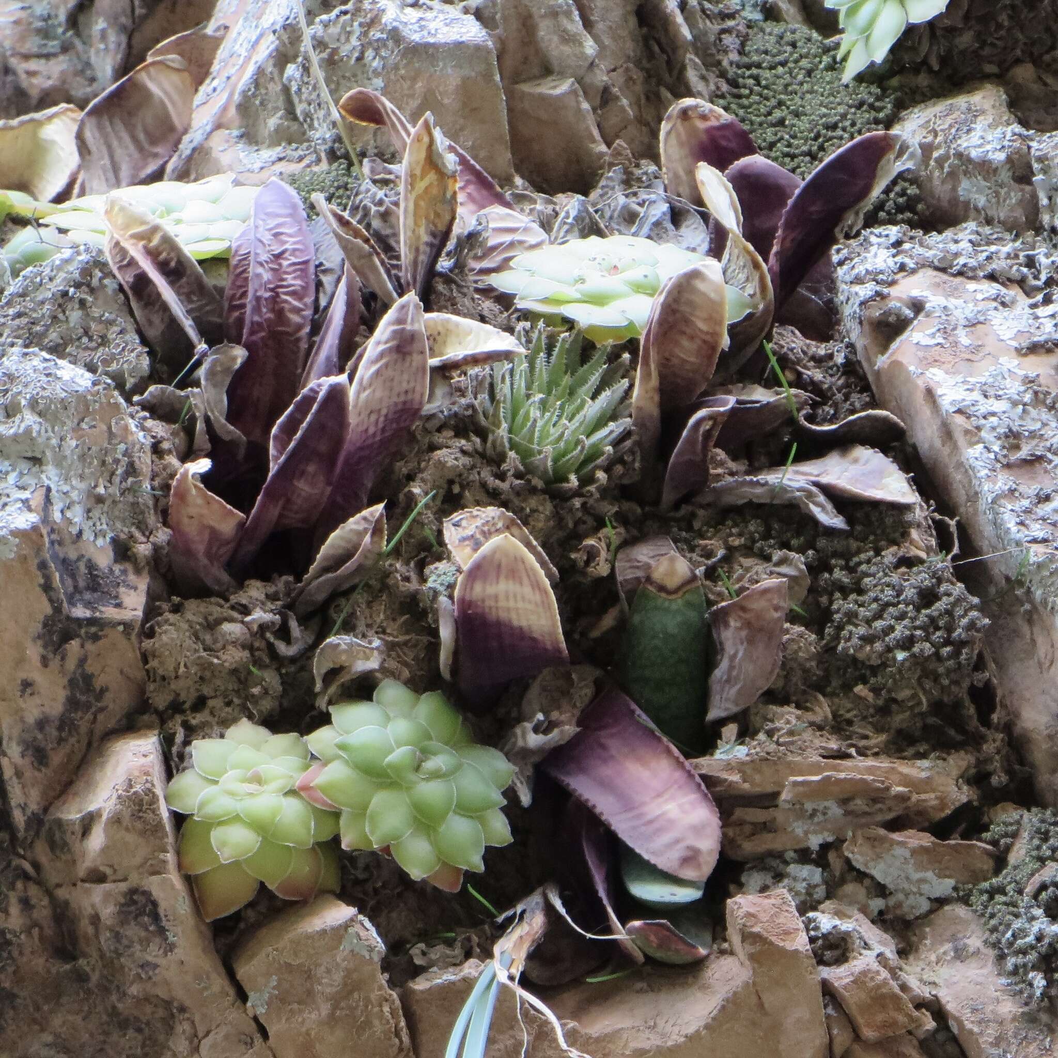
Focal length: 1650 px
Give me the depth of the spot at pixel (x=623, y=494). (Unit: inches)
20.7 in.
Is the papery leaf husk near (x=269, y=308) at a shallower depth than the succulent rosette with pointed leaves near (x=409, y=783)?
No.
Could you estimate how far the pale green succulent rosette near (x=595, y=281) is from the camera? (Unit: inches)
20.8 in.
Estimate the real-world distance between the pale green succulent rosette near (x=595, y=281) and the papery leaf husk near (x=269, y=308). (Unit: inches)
4.1 in.
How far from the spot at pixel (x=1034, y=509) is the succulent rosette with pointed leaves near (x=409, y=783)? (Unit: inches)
8.0 in.
